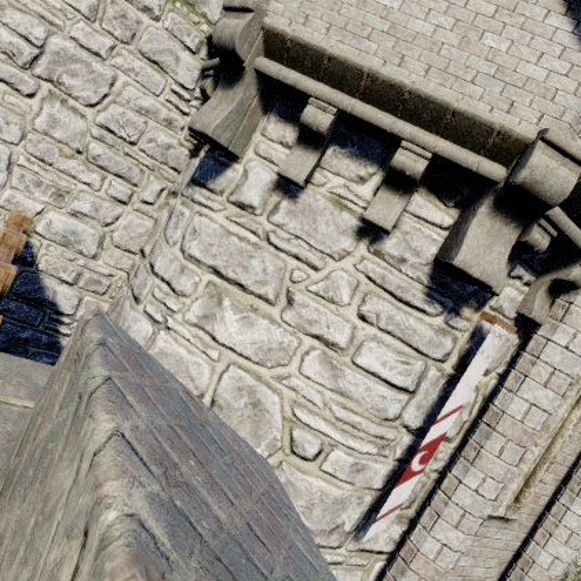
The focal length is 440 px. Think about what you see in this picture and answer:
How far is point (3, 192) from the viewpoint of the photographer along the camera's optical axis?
17.9 ft

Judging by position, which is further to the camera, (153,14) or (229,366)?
(153,14)

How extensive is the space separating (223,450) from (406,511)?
4768 mm

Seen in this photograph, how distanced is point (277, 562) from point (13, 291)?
233 inches

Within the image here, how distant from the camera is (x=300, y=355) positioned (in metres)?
4.86

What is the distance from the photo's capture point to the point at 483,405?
560cm

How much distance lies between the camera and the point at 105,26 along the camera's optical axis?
17.4 feet

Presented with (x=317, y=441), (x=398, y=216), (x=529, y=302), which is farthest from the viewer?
(x=529, y=302)

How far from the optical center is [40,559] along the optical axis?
3.35 feet

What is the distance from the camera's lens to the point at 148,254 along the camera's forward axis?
599 cm

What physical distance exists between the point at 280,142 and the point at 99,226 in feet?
9.50

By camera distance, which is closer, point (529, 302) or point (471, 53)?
point (471, 53)

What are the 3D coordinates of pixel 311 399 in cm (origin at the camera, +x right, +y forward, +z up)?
(23, 482, -118)

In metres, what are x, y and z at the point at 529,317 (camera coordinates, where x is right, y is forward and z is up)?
(2.73, 5.09, -0.30)

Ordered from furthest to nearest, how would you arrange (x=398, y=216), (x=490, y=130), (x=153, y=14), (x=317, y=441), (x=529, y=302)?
1. (x=153, y=14)
2. (x=529, y=302)
3. (x=317, y=441)
4. (x=398, y=216)
5. (x=490, y=130)

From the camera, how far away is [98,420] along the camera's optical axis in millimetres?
1115

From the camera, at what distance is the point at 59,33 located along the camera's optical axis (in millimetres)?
5137

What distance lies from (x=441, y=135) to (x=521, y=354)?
2.82m

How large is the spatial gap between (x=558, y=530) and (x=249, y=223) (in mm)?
6636

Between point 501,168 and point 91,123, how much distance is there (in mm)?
4905

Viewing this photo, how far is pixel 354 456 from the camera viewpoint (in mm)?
4894

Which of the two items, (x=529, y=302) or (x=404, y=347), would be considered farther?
(x=529, y=302)

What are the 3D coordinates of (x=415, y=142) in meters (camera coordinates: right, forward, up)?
(1.21, 4.24, 1.45)
